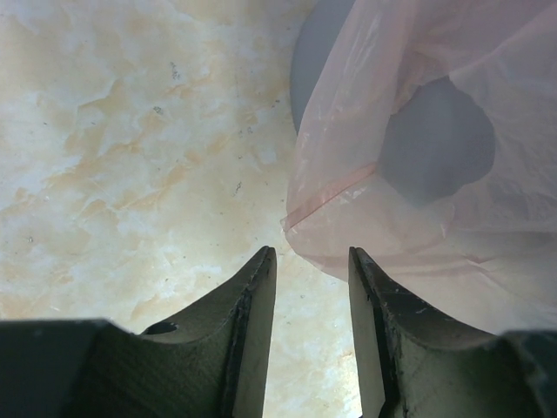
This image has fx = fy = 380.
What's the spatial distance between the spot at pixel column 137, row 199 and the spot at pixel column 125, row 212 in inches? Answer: 0.4 inches
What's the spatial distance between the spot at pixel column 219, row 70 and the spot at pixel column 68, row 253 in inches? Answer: 5.7 inches
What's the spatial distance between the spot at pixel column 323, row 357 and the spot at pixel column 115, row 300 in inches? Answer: 6.5 inches
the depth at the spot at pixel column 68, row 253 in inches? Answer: 9.1 inches
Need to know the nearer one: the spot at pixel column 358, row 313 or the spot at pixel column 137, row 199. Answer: The spot at pixel column 358, row 313
